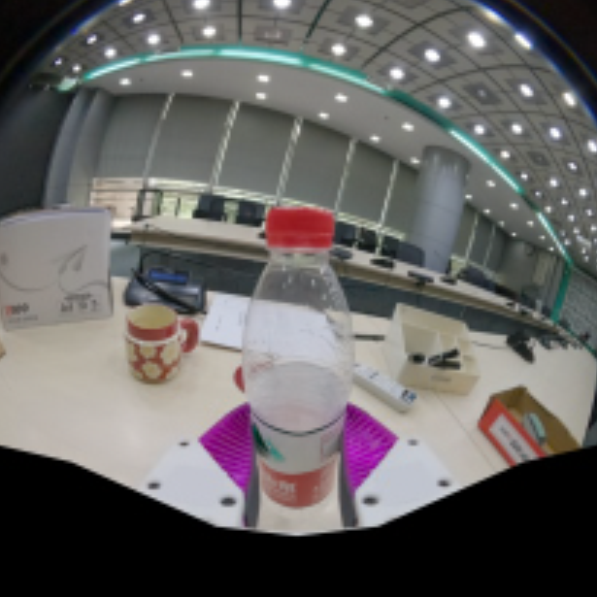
### Depth of pixel (225, 330) from the viewer?
Options: 0.49 m | 0.25 m
0.49 m

### Which has more distance from the camera: pixel (499, 208) or pixel (228, 94)?
Options: pixel (228, 94) | pixel (499, 208)
pixel (499, 208)

### Estimate the distance between the camera and pixel (190, 155).
Options: 4.01 m | 2.19 m | 13.43 m | 7.34 m
4.01 m

### Report the depth value at pixel (371, 112).
Options: 1.77 m | 3.17 m
3.17 m

